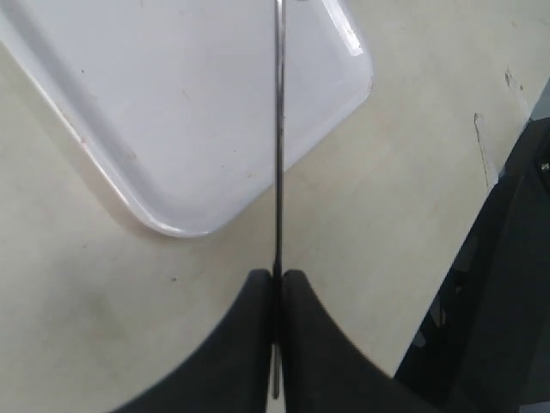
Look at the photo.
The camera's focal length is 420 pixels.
**Question:** Which one is farther, camera-wise: the point at (155, 186) or the point at (425, 263)?
A. the point at (425, 263)
B. the point at (155, 186)
**Answer:** A. the point at (425, 263)

**Question:** Distance of the point at (308, 32) from the lens?
A. 17.3cm
B. 25.7cm
**Answer:** B. 25.7cm

**Question:** Estimate the distance between the camera and the point at (540, 14).
A. 53.2cm
B. 84.5cm
**Answer:** A. 53.2cm

**Question:** camera to the point at (78, 74) distance pls
A. 16.9cm
B. 33.6cm
**Answer:** A. 16.9cm

